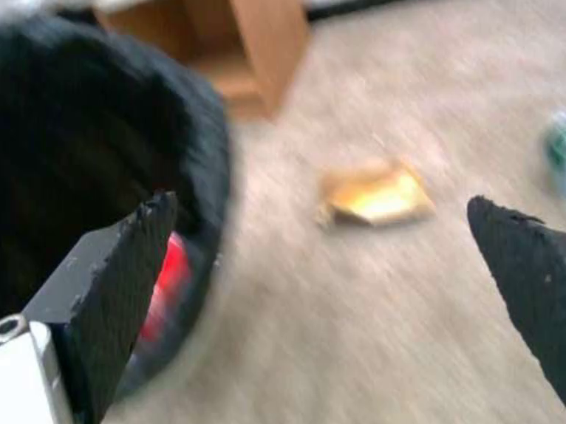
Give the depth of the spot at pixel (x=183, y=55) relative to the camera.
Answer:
114.2 centimetres.
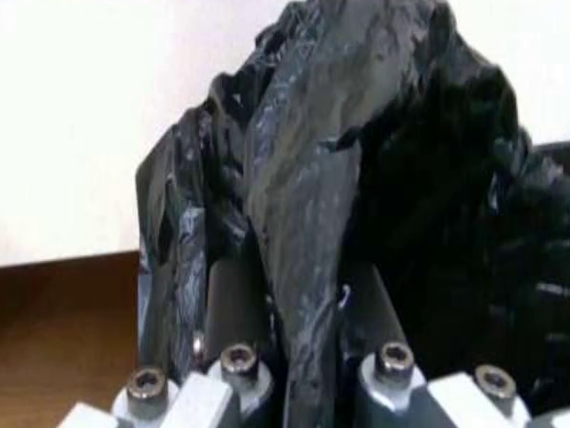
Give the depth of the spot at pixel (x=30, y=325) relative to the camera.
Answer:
50.1 centimetres.
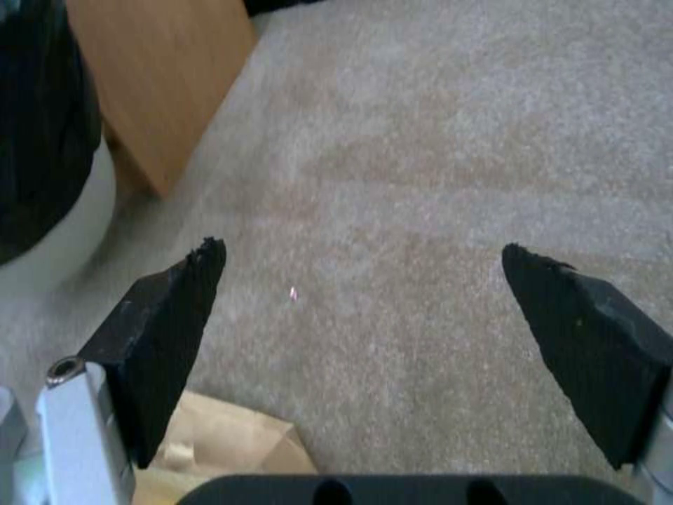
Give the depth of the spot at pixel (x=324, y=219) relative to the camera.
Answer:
38.1 centimetres.
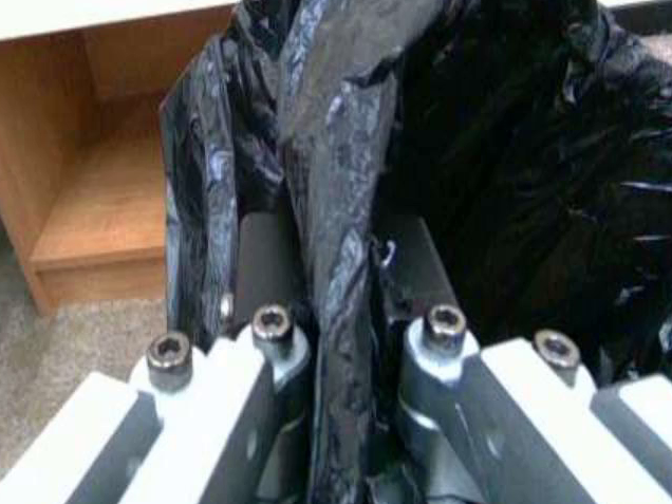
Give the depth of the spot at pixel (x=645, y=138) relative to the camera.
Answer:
20.3 centimetres.
